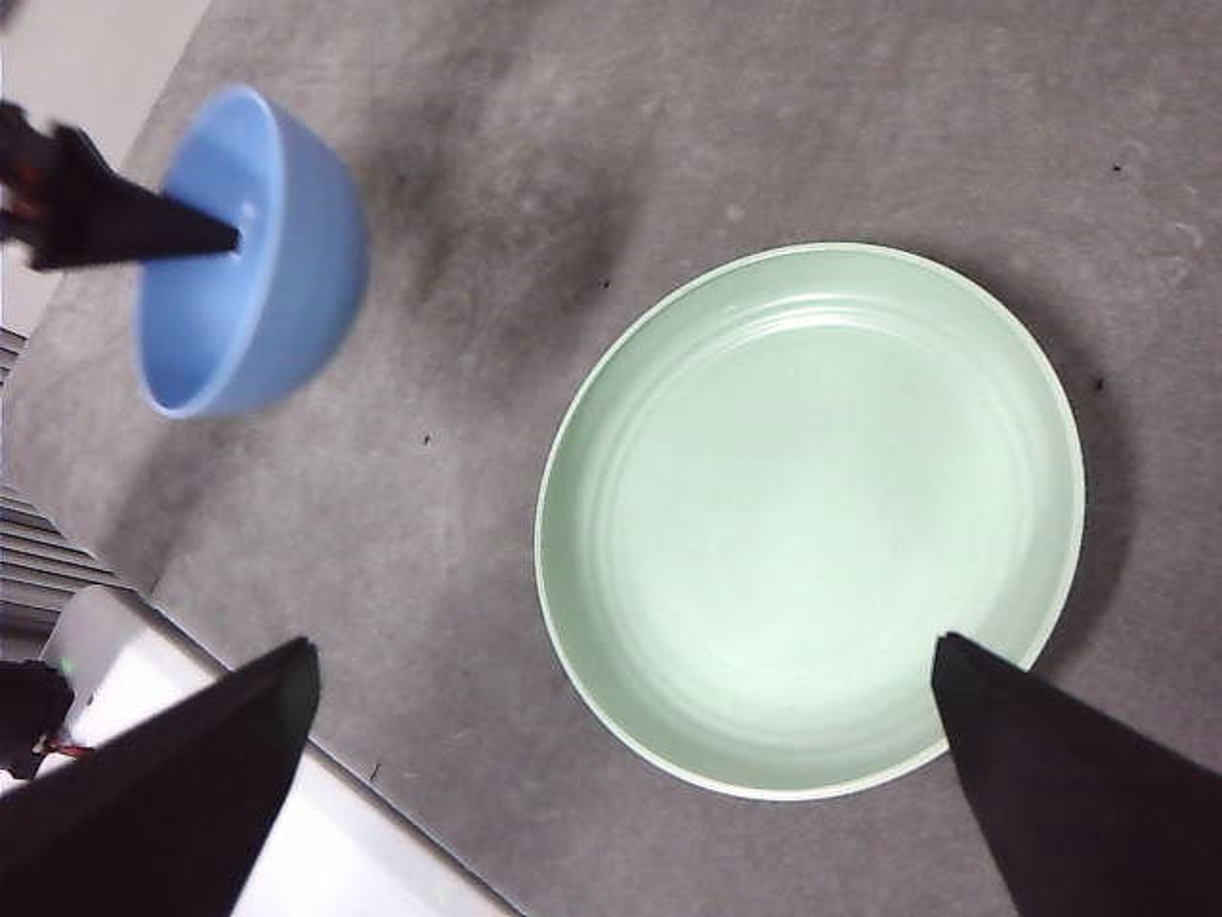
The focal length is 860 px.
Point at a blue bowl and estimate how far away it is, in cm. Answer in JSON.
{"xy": [235, 161], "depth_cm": 36.9}
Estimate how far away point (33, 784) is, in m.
0.08
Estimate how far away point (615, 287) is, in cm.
41.0
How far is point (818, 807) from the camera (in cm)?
29.0
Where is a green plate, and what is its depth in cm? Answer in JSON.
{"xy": [812, 472], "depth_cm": 32.2}
